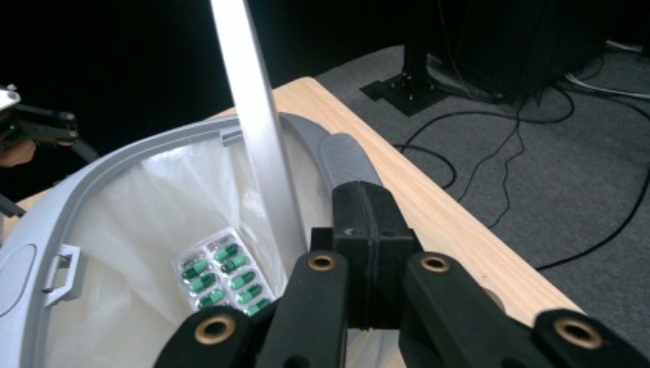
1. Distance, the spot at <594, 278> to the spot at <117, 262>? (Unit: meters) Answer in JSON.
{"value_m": 1.324}
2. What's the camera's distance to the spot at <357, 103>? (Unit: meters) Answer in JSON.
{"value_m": 1.751}
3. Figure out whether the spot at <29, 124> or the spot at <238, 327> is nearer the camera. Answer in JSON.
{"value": "spot at <238, 327>"}
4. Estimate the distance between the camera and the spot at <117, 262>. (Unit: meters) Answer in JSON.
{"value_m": 0.232}
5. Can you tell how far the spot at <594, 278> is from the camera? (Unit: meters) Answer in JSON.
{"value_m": 1.054}
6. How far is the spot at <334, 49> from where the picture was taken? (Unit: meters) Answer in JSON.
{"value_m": 1.508}
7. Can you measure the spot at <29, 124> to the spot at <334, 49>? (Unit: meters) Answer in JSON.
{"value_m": 1.321}
